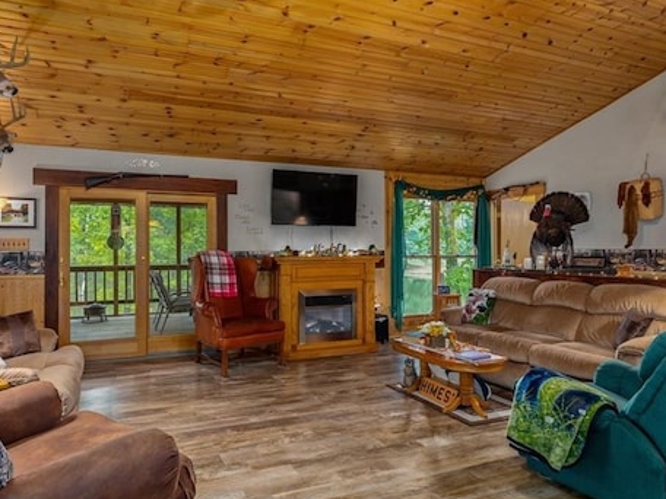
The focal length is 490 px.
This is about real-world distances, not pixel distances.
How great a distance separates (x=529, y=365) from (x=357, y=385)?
146 cm

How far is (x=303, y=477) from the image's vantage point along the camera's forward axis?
2651mm

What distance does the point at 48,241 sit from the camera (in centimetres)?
494

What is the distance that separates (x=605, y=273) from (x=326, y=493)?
12.1 ft

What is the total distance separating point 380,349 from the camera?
6043mm

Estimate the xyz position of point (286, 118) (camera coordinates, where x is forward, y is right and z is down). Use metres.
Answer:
(5.08, -0.49, -1.37)

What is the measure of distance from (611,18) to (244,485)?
4.65 metres

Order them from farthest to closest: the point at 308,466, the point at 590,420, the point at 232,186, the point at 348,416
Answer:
1. the point at 232,186
2. the point at 348,416
3. the point at 308,466
4. the point at 590,420

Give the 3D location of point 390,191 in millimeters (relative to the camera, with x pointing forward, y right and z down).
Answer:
(6761, 780, -794)

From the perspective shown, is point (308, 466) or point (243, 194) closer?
point (308, 466)

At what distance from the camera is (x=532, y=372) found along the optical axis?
9.05ft

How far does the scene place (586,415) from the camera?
2.36 m

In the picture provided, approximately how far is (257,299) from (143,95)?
2.35 metres

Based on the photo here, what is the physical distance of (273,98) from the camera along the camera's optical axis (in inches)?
185

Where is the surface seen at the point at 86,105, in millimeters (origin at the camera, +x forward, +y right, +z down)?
(4340, -2259, -1319)

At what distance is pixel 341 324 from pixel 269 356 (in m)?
0.94

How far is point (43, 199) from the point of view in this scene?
4913 millimetres

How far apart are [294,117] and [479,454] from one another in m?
3.57

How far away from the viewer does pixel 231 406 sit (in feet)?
12.6

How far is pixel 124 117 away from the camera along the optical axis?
4613 mm

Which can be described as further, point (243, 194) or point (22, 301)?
point (243, 194)

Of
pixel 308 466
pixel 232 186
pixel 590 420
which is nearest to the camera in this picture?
pixel 590 420

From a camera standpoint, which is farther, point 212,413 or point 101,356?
point 101,356
